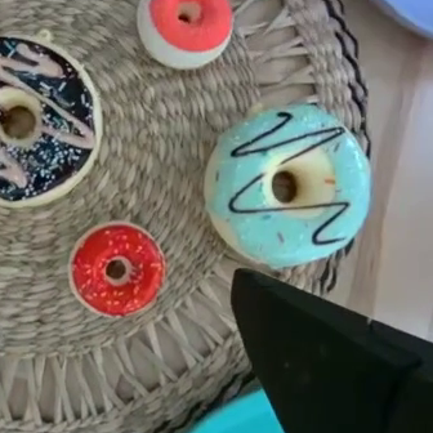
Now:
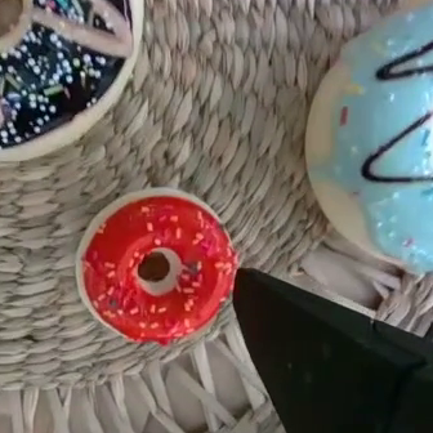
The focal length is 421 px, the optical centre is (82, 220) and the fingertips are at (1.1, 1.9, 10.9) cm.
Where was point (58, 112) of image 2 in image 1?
[56, 178]
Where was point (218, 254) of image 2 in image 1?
[151, 258]
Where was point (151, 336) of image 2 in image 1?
[114, 310]
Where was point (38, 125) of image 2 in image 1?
[45, 186]
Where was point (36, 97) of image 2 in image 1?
[44, 171]
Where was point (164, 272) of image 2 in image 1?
[122, 273]
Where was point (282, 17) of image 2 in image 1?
[186, 120]
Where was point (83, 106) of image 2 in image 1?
[69, 175]
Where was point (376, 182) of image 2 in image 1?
[237, 213]
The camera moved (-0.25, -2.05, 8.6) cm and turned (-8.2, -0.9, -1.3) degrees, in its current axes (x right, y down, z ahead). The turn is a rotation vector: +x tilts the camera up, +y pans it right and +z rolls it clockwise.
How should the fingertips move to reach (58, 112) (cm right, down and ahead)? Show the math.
In image 1: (56, 178)
Lens distortion: small
With the camera's turn undone = (56, 178) rotated by (8.2, 0.9, 1.3) degrees = (64, 115)
Disparity in x = 64 - 58 = 6 px, too small to triangulate
Estimated depth: about 10.6 cm
Right of the camera = (x - centre x) * depth / focal length = (58 - 82) * 10.6 / 421 = -0.6 cm
Down from the camera = (y - centre y) * depth / focal length = (112 - 220) * 10.6 / 421 = -2.7 cm
Offset = (right, down, depth) - fingertips = (-0.6, -2.7, 10.6) - (1.1, 1.9, 10.9) = (-1.7, -4.6, -0.3) cm
Between the fingers? no
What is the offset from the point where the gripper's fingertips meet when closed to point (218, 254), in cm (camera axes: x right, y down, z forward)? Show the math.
In image 1: (151, 258)
Lens distortion: small
With the camera's turn undone = (151, 258) rotated by (8.2, 0.9, 1.3) degrees = (157, 199)
Disparity in x = 157 - 218 = -61 px
Pixels from centre = 157 - 82 = 75 px
Depth = (focal length * move right - pixels from centre * move ahead) / disparity = (421 * (-0.25) - 75 * 8.6) / (-61) = (-105.25 - 645) / (-61) = -750.25 / (-61) = 12.3 cm
Right of the camera = (x - centre x) * depth / focal length = (218 - 82) * 12.3 / 421 = 4.0 cm
Down from the camera = (y - centre y) * depth / focal length = (254 - 220) * 12.3 / 421 = 1.0 cm
Offset = (right, down, depth) - fingertips = (4.0, 1.0, 12.3) - (1.1, 1.9, 10.9) = (2.9, -0.9, 1.4) cm
Between the fingers? no
